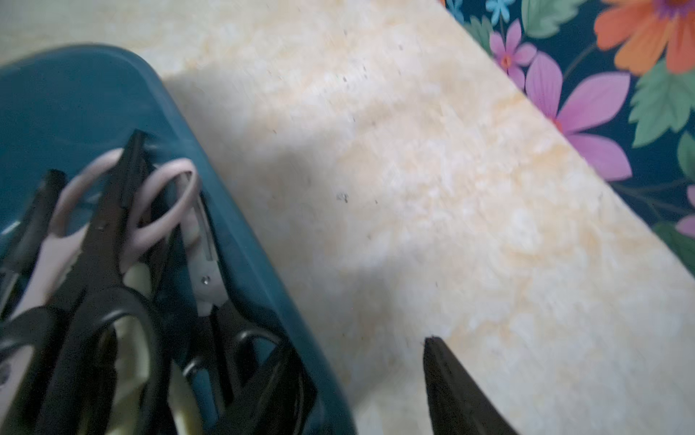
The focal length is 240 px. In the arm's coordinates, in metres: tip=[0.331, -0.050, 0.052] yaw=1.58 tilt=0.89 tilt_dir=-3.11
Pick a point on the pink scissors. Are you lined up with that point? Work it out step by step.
Pink scissors: pixel (68, 245)
Spot straight below the gripper: (360, 345)
Offset right in the picture ≈ -0.147 m
Offset up in the picture ≈ 0.042 m
Picture right, in the arm's axes = (cos(yaw), sin(yaw)) = (cos(1.58), sin(1.58)) = (-0.009, 1.000)
Picture up, in the arm's axes = (-sin(yaw), cos(yaw)) = (-1.000, -0.009)
Move = offset right × picture right + offset up × picture up = -0.147 × (-0.009, 1.000) + 0.042 × (-1.000, -0.009) = (-0.041, -0.147) m
New position = tip + move = (0.331, -0.050) + (-0.041, -0.147) = (0.290, -0.197) m
Length of the move = √((-0.041)² + (-0.147)²) = 0.153 m
Lined up (within 0.02 m)? 0.153 ≥ 0.02, so no
